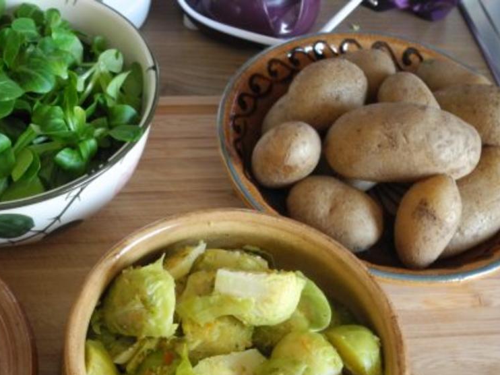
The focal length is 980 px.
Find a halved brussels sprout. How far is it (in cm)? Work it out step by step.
Position in the image: (261, 294)
Opposite edges: (213, 286), (298, 299)
Apparent size = √((298 − 213)² + (299 − 286)²) = 86 px
Actual size ≈ 4.2 cm
Distance = focal length × actual size ÷ apparent size = 980 × 4.2 ÷ 86 = 47.9 cm
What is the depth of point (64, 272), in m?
0.591
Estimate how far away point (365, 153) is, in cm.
57.4
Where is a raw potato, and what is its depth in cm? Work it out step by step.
Position in the image: (400, 144)
Opposite edges: (325, 142), (480, 144)
Apparent size = √((480 − 325)² + (144 − 142)²) = 155 px
Actual size ≈ 9.0 cm
Distance = focal length × actual size ÷ apparent size = 980 × 9.0 ÷ 155 = 56.9 cm
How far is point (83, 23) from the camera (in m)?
0.619
